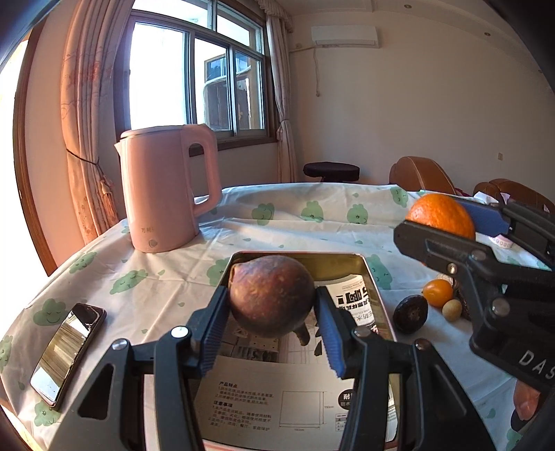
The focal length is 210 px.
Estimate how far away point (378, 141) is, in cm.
205.0
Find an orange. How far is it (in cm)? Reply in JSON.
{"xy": [436, 210], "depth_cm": 8.1}
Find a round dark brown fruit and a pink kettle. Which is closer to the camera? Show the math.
Round dark brown fruit: pixel (272, 291), depth ≈ 9.8 cm
Pink kettle: pixel (162, 210), depth ≈ 32.0 cm
Compare the depths: 9.8 < 32.0
Closer to the camera: round dark brown fruit
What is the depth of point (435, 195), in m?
0.089
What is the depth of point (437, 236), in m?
0.072
